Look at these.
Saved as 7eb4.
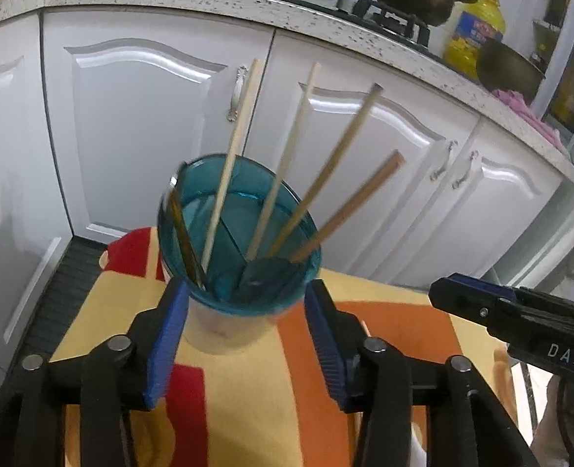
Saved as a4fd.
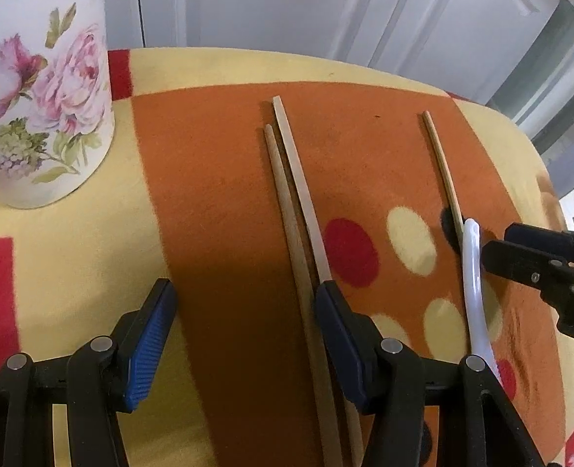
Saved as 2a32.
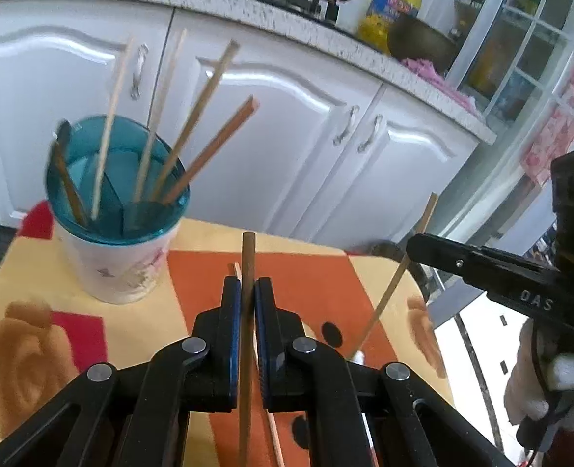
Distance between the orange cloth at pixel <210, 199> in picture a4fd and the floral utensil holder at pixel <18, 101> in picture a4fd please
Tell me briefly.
Straight line: 3.8 in.
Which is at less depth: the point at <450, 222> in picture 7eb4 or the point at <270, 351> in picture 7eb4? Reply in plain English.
The point at <270, 351> in picture 7eb4, by the look of it.
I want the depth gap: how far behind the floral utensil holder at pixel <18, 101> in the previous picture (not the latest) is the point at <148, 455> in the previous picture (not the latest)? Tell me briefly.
Looks like 1.1 in.
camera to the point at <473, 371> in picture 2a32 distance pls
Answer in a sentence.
The point at <473, 371> in picture 2a32 sits about 46.6 in away.
